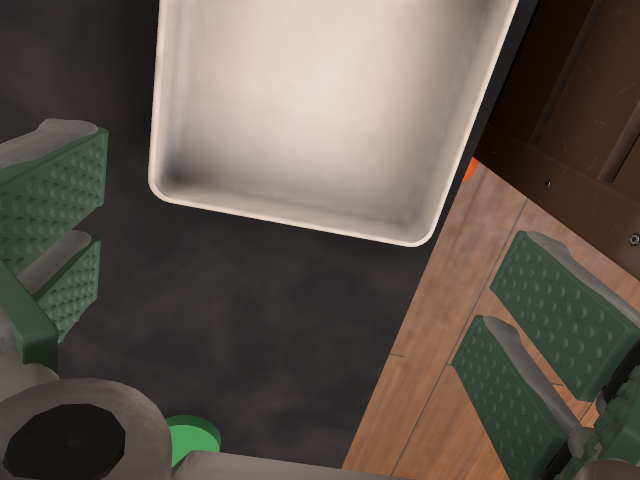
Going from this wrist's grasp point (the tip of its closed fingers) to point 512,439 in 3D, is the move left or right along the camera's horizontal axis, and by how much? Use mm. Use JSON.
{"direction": "right", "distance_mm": 52}

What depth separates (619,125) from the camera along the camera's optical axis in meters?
0.229

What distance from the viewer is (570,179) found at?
0.253m

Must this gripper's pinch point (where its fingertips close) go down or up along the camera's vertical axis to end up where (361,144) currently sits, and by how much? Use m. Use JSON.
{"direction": "up", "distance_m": 0.052}

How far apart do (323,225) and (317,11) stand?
0.091m

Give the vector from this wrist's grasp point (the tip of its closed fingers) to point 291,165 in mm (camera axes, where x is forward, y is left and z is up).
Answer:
(88, 10, 43)

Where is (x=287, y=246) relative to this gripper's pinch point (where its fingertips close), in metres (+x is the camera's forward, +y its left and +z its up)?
(0.110, 0.013, 0.003)

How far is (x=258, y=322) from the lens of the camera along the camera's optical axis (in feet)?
0.850

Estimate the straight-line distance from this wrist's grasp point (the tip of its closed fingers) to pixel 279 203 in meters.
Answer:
0.092

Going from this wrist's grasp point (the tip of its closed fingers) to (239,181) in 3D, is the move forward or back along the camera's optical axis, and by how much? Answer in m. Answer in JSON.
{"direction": "forward", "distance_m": 0.089}

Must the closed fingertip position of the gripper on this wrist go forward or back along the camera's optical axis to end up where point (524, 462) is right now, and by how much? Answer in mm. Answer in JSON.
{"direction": "back", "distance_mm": 23}

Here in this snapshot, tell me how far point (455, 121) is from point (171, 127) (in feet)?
0.419

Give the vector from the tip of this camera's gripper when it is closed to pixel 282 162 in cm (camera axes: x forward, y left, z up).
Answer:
(8.7, 1.4, 4.4)

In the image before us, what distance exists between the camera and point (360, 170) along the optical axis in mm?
219

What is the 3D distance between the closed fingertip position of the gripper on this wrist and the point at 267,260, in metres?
0.115

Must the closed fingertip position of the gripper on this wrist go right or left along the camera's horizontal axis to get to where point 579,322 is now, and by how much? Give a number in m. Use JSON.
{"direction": "right", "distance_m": 0.062}

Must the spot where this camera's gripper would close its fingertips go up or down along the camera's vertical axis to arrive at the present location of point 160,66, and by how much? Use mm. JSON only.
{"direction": "up", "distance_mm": 73}

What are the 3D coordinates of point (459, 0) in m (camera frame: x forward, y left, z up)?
(0.189, -0.059, 0.101)

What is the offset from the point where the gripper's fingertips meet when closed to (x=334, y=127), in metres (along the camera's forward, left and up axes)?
(0.081, -0.011, 0.059)

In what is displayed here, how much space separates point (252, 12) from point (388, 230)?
11.3 centimetres
